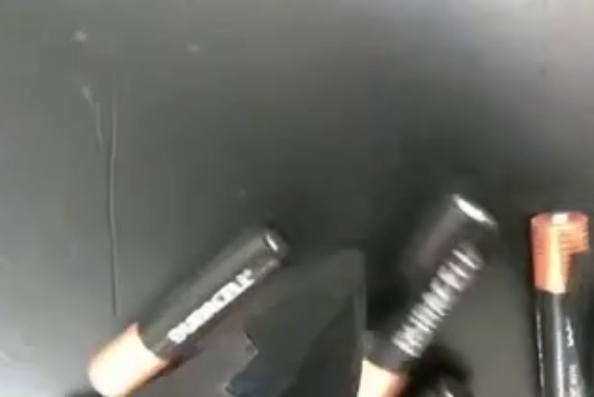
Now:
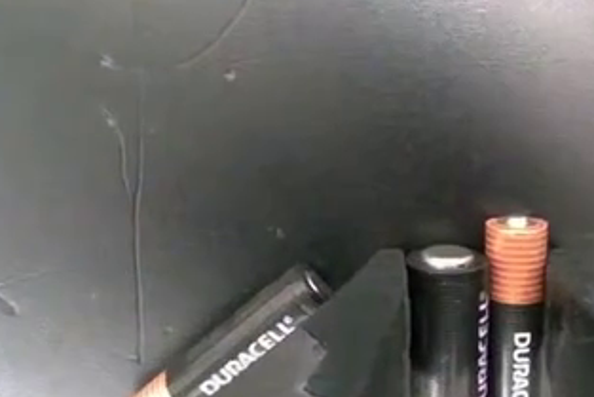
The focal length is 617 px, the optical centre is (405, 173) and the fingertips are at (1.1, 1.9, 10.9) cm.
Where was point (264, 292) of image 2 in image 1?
[224, 249]
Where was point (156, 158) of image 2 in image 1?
[127, 125]
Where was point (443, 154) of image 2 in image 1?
[398, 120]
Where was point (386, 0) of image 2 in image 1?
out of view
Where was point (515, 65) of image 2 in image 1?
[462, 39]
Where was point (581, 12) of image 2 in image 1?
out of view
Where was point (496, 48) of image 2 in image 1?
[442, 22]
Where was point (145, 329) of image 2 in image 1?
[119, 280]
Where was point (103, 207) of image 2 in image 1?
[81, 173]
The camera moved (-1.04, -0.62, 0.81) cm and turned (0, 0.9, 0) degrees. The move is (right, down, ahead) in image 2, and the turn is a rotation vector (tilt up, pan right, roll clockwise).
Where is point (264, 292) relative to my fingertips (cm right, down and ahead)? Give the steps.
Match in image 1: (224, 249)
Lens distortion: small
With the camera's turn undone = (224, 249) rotated by (0, -0.9, 0) degrees = (213, 249)
Disparity in x = 213 - 264 = -51 px
Pixels from centre = 213 - 405 = -192 px
Depth = (focal length * move right - pixels from centre * move ahead) / disparity = (617 * (-1.04) - (-192) * 0.81) / (-51) = (-641.68 - (-155.52)) / (-51) = -486.16 / (-51) = 9.5 cm
Right of the camera = (x - centre x) * depth / focal length = (264 - 405) * 9.5 / 617 = -2.2 cm
Down from the camera = (y - centre y) * depth / focal length = (292 - 173) * 9.5 / 617 = 1.8 cm
From the fingertips = (right, down, depth) - fingertips = (-2.2, 1.8, 9.5) - (1.1, 1.9, 10.9) = (-3.3, -0.1, -1.4) cm
Between the fingers? maybe
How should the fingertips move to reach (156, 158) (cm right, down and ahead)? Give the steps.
Match in image 1: (127, 125)
Lens distortion: small
With the camera's turn undone = (127, 125) rotated by (0, -0.9, 0) degrees = (115, 125)
Disparity in x = 115 - 156 = -41 px
Pixels from centre = 115 - 405 = -290 px
Depth = (focal length * move right - pixels from centre * move ahead) / disparity = (617 * (-1.04) - (-290) * 0.81) / (-41) = (-641.68 - (-234.9)) / (-41) = -406.78 / (-41) = 9.9 cm
Right of the camera = (x - centre x) * depth / focal length = (156 - 405) * 9.9 / 617 = -4.0 cm
Down from the camera = (y - centre y) * depth / focal length = (158 - 173) * 9.9 / 617 = -0.2 cm
From the fingertips = (right, down, depth) - fingertips = (-4.0, -0.2, 9.9) - (1.1, 1.9, 10.9) = (-5.1, -2.1, -1.0) cm
Between the fingers? no
